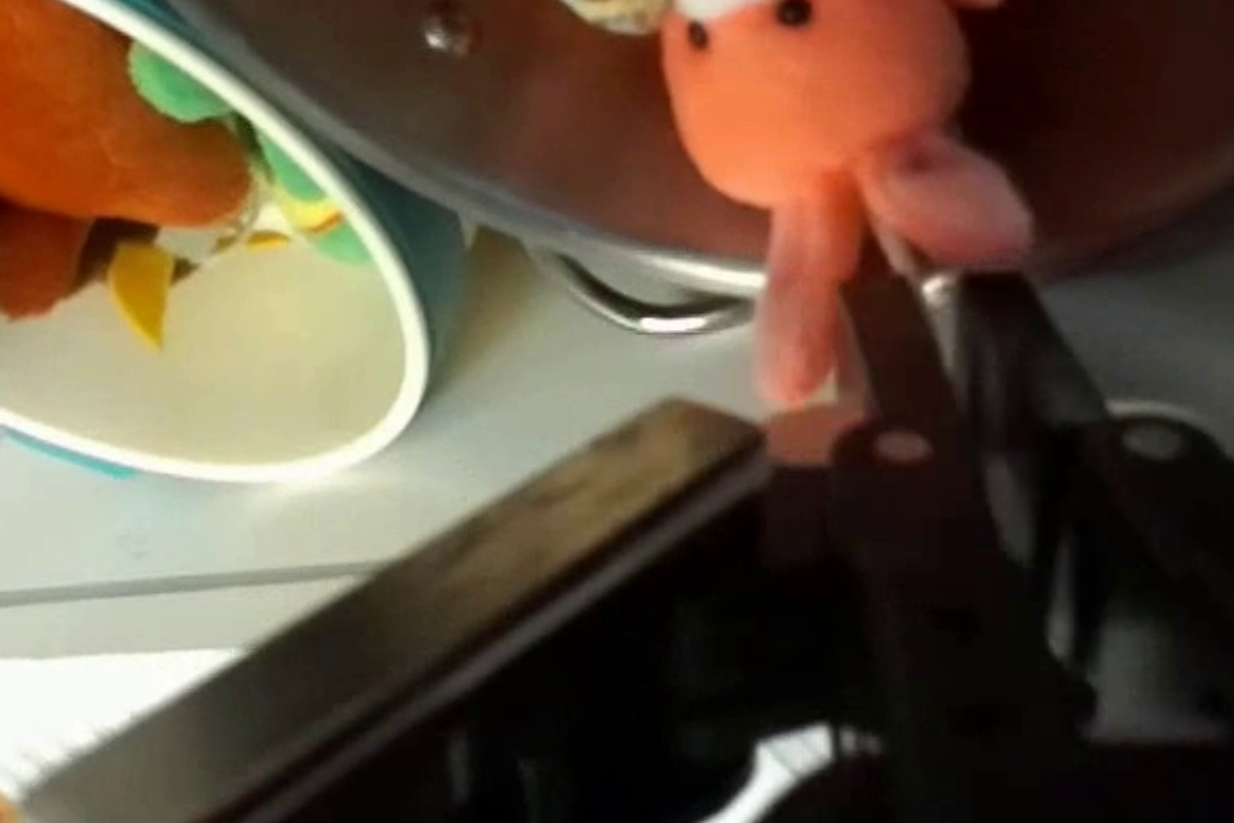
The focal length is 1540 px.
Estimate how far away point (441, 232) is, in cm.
22.0
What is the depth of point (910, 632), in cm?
9.4
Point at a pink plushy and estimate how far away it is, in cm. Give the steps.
Pixel: (811, 32)
Opposite edges: (664, 63), (965, 53)
Span in pixels = √((965 - 664)² + (63 - 53)²) = 301 px
Actual span ≈ 3.5 cm
Depth = focal length · actual span / span in pixels = 1540 · 3.5 / 301 = 17.9 cm
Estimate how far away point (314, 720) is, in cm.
8.9
